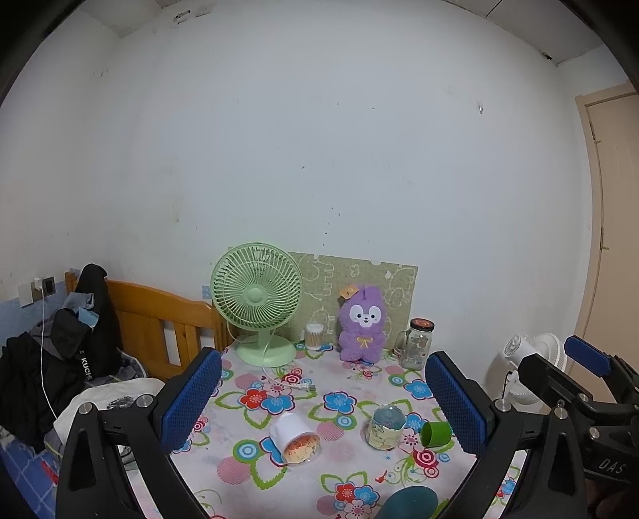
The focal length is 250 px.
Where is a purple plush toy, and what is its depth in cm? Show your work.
Location: (362, 314)
Edge pixels: (362, 286), (362, 360)
Span in the image = 360 - 286 = 74 px
Real span ≈ 22.0 cm
Distance from the camera = focal length × real span / span in the image = 250 × 22.0 / 74 = 74.3 cm
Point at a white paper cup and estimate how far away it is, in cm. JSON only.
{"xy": [294, 438], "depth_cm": 32.2}
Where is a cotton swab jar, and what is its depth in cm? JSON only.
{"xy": [314, 334], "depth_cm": 73.5}
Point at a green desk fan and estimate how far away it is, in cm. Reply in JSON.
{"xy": [256, 280], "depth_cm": 53.5}
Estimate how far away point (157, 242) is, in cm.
72.5
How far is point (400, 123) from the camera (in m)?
0.653
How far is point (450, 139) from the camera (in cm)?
65.8
